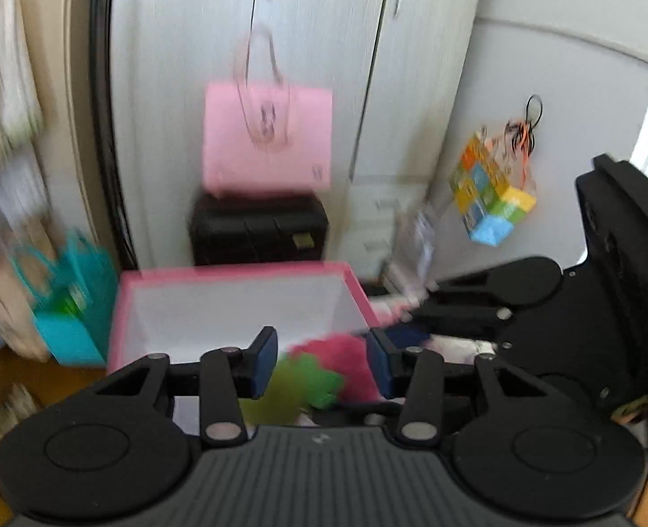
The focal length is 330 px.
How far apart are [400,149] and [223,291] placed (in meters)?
0.931

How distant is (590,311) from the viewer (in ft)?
0.375

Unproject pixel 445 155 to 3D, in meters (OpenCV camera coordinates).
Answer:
(0.440, -0.388, 1.111)

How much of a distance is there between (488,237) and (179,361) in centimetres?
82.1

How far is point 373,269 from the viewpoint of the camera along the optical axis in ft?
4.603

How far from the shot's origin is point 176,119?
742 millimetres

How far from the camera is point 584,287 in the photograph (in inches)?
4.97

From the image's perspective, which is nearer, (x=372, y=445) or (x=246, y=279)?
(x=372, y=445)

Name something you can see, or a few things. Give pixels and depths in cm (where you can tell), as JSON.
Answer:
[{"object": "pink box", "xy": [235, 272]}, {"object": "green soft ball", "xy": [271, 404], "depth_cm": 16.7}, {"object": "colourful cube toy", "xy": [490, 195], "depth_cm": 78.1}, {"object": "pink paper bag", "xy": [266, 142], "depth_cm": 75.7}, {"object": "black case", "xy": [260, 229], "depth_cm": 78.5}, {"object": "teal bag", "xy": [69, 312]}]

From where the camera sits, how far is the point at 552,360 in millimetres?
113

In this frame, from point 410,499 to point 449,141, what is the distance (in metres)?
1.223

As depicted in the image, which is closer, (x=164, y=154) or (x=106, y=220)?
(x=164, y=154)

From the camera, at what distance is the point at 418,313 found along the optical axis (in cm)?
18.4

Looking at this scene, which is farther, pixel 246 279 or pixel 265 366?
pixel 246 279

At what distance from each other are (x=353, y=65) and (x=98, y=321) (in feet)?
3.227

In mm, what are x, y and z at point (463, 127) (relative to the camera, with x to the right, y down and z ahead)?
(478, -460, 1002)

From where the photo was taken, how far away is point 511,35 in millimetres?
712

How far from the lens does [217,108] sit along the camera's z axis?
0.700 metres
